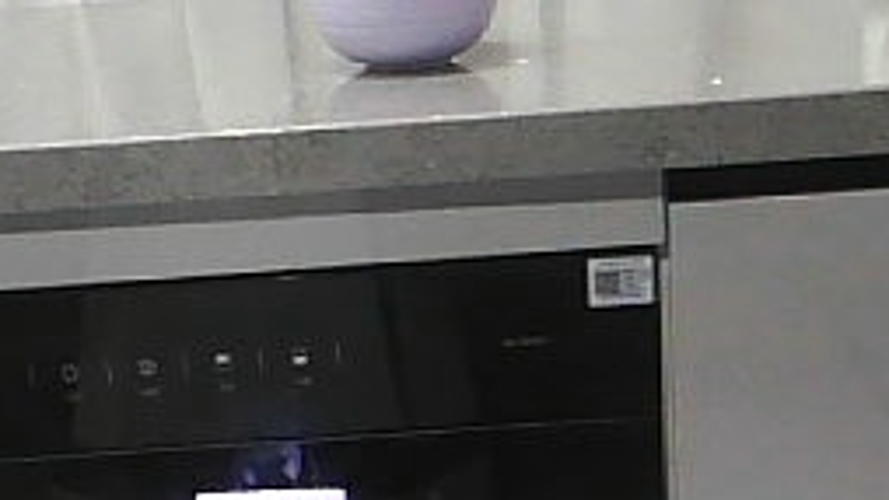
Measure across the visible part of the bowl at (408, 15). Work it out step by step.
True size: about 11.5 cm
Opposite edges: (313, 15), (491, 15)
Apparent size = 491 - 313 = 178 px
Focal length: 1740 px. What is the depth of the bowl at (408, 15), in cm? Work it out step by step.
Depth = focal length * true size / apparent size = 1740 * 11.5 / 178 = 112.4 cm
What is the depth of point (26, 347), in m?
1.043
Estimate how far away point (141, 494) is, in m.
1.084
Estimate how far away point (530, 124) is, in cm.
100.1
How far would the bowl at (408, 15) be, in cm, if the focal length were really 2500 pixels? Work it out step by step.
Depth = focal length * true size / apparent size = 2500 * 11.5 / 178 = 161.5 cm
